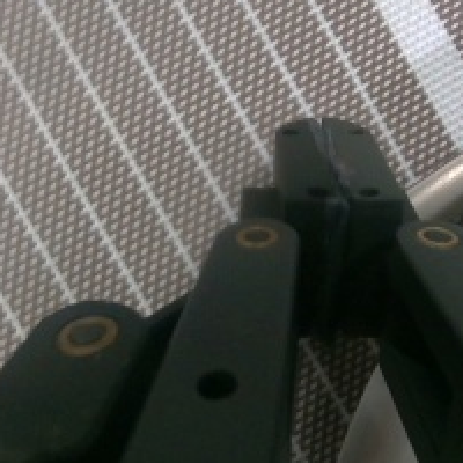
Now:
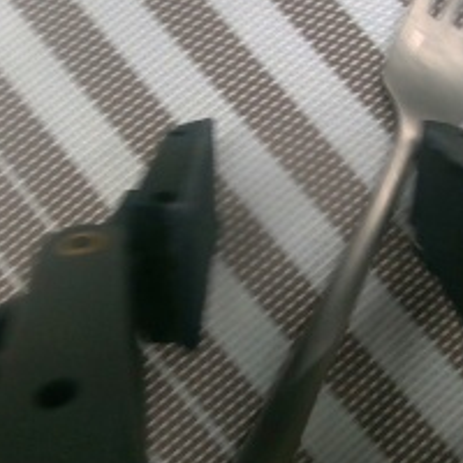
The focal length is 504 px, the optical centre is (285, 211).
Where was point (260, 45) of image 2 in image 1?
out of view
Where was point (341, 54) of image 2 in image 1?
out of view
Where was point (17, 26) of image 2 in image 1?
out of view
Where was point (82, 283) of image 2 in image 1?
on the gripper
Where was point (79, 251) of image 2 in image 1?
on the gripper
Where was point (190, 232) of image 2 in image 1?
on the gripper
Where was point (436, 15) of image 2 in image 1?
out of view
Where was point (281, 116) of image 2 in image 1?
out of view
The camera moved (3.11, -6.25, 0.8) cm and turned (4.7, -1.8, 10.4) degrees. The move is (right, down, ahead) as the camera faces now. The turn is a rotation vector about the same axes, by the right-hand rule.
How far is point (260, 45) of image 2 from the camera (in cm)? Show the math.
In image 1: out of view, so can't triangulate
Depth: about 11.0 cm
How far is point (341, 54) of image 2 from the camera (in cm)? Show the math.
In image 1: out of view, so can't triangulate
Depth: about 11.0 cm
